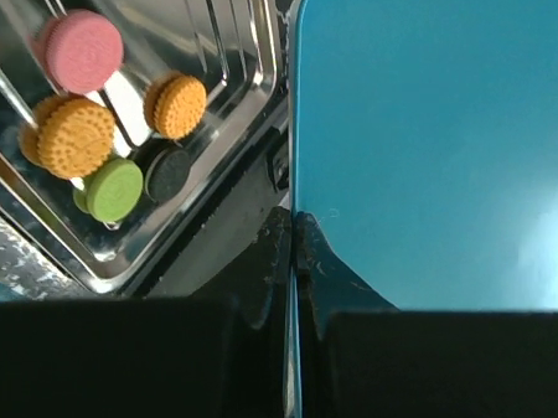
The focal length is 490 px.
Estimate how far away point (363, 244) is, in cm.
17.4
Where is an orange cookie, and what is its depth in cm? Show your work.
Location: (75, 142)
Opposite edges: (58, 176), (94, 103)
Span in the image = √((94 - 58)² + (176 - 103)²) = 81 px
Physical span ≈ 4.6 cm
Depth = focal length · physical span / span in the image = 490 · 4.6 / 81 = 27.8 cm
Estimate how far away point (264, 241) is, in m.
0.10
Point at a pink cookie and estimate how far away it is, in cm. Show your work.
Location: (83, 55)
Opposite edges: (56, 81), (108, 21)
Span in the image = √((108 - 56)² + (81 - 21)²) = 79 px
Physical span ≈ 4.3 cm
Depth = focal length · physical span / span in the image = 490 · 4.3 / 79 = 26.7 cm
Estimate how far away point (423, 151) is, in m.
0.18
